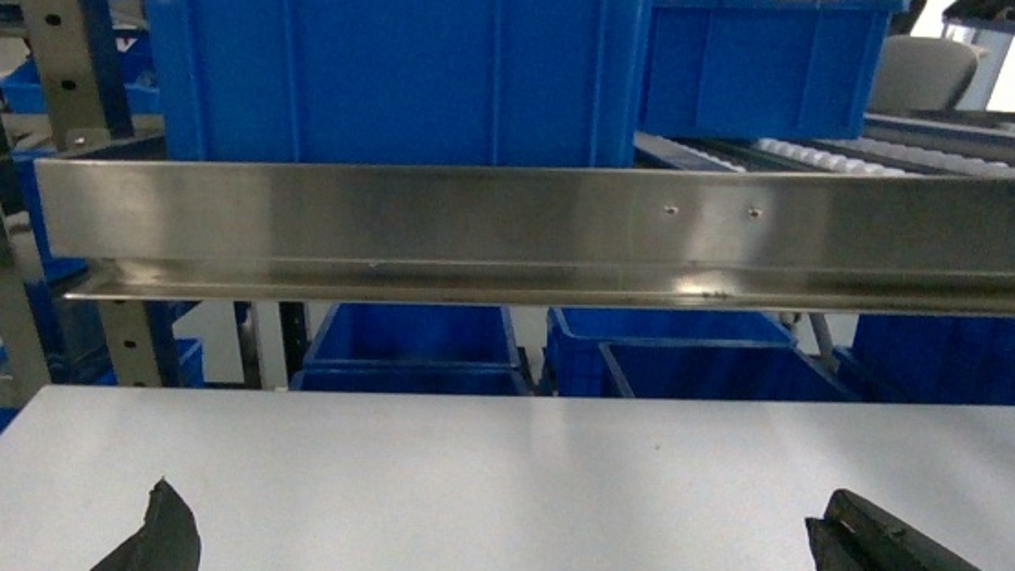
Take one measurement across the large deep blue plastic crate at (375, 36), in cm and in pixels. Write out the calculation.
Physical size ~ 33.0 cm
Endpoints: (153, 33), (645, 40)
Apparent size = sqrt((645 - 153)**2 + (40 - 33)**2) = 492 px
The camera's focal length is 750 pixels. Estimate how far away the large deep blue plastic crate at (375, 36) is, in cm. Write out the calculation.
Distance from the camera = focal length * physical size / apparent size = 750 * 33.0 / 492 = 50.3 cm
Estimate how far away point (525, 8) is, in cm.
48.2
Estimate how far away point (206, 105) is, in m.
0.52
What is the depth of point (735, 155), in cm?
97.5
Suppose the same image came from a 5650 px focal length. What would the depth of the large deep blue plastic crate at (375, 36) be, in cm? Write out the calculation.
Distance from the camera = focal length * physical size / apparent size = 5650 * 33.0 / 492 = 379.0 cm
